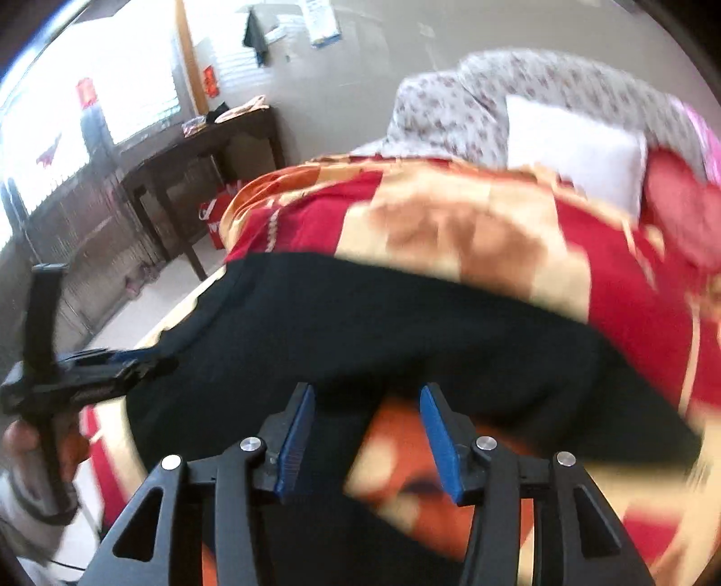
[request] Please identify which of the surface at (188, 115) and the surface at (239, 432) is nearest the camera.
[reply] The surface at (239, 432).
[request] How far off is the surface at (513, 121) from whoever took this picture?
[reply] 0.505 metres.
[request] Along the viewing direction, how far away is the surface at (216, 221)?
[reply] 1.466 metres.
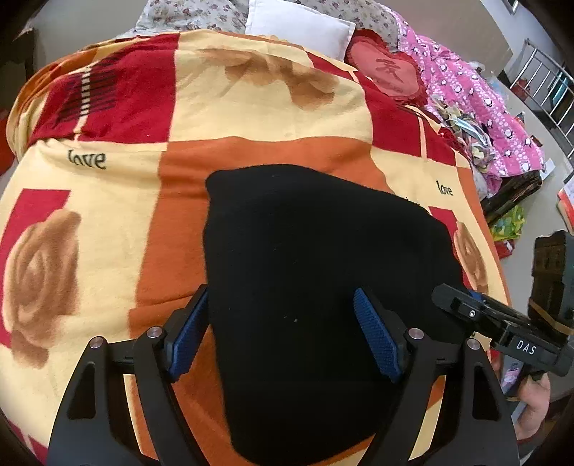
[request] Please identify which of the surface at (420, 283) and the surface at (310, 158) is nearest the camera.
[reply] The surface at (420, 283).
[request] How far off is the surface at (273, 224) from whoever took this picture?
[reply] 0.103 metres.
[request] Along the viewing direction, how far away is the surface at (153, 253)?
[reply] 0.128 metres.
